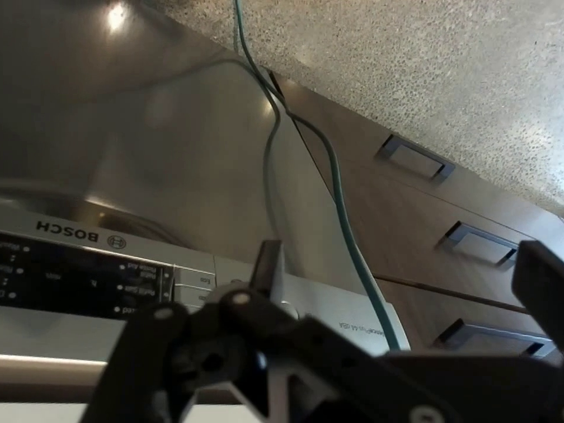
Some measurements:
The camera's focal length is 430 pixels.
**From the camera's point of view, is the spot at x=319, y=230 or the spot at x=420, y=248 farther away?**
spot at x=420, y=248

**For this image, is the camera closer to the spot at x=369, y=336 or not, when compared with the spot at x=466, y=94?**
yes

**How far off is the spot at x=19, y=333 from the spot at x=319, y=230 in cm? Round it. Number only.**
31

**Depth to the spot at x=324, y=278, please. Answer in cm. Round it. Number only.**
42

**Depth of the spot at x=19, y=333 from the viewer in cm? Round it. Number only.**
22

**How far is the spot at x=369, y=336 away from the spot at x=324, y=278 in cm? Round it. Number only.**
7

**Give me the depth of the spot at x=419, y=116. Answer in cm. Round it. Number only.**
115

